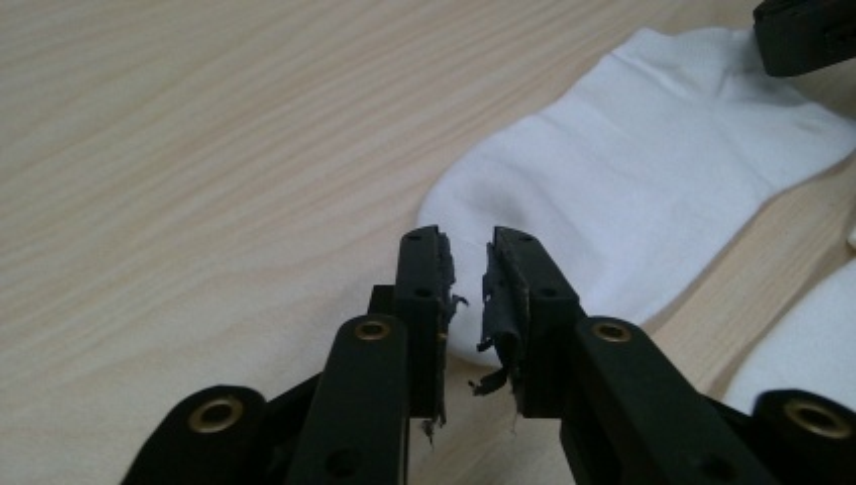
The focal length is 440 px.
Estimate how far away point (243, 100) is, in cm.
17.2
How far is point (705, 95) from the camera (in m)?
0.18
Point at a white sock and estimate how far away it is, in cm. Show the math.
Pixel: (634, 172)
Opposite edges: (557, 101), (687, 286)
Apparent size = √((687 − 557)² + (286 − 101)²) = 226 px
Actual size ≈ 8.4 cm
Distance = focal length × actual size / apparent size = 440 × 8.4 / 226 = 16.4 cm
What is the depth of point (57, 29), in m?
0.19
